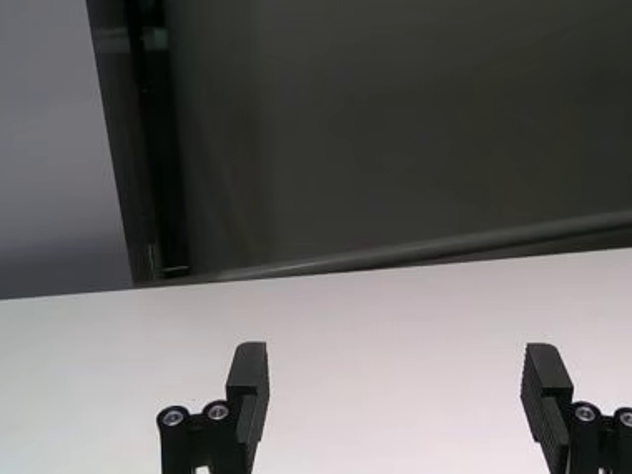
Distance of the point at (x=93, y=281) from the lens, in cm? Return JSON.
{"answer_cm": 51.6}
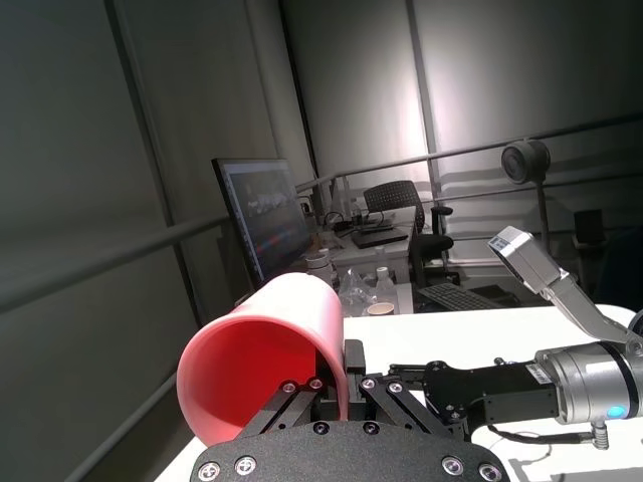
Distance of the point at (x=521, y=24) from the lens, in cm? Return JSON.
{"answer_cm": 262.5}
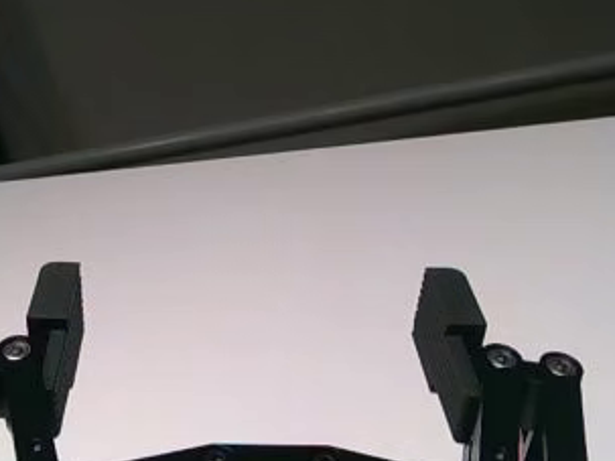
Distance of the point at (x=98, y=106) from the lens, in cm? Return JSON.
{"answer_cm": 97.0}
